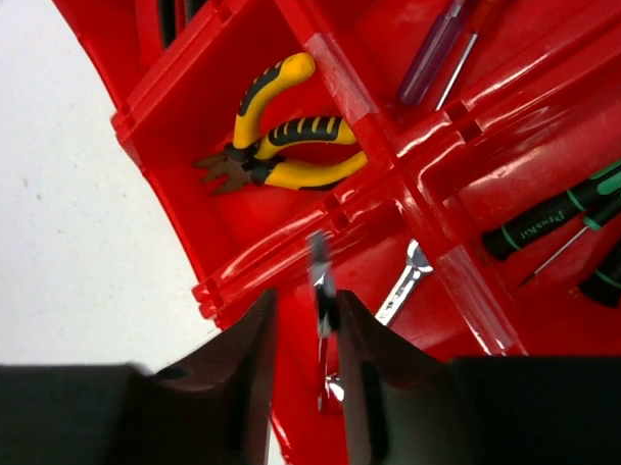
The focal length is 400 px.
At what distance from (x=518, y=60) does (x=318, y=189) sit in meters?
0.115

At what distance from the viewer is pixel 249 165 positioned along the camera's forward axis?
25.5 cm

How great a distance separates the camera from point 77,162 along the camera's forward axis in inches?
15.45

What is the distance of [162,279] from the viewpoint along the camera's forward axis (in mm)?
352

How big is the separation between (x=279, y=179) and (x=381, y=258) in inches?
3.22

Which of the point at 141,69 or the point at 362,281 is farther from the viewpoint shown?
the point at 141,69

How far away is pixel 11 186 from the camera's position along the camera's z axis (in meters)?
0.446

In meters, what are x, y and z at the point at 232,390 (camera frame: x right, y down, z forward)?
(-0.013, 0.025, 0.064)

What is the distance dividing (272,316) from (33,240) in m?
0.430

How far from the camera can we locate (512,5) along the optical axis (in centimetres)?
21.5

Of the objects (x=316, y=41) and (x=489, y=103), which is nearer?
(x=489, y=103)

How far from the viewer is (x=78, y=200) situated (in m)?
0.396

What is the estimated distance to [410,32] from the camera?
0.240 m

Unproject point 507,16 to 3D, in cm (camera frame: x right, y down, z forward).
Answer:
(10.6, -11.7, 21.7)

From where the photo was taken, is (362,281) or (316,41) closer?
(316,41)

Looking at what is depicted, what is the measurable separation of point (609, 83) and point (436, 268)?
0.119 m

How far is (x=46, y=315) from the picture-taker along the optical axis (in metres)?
0.435

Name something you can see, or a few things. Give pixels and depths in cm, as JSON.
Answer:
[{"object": "silver wrench", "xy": [323, 287], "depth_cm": 14.3}]
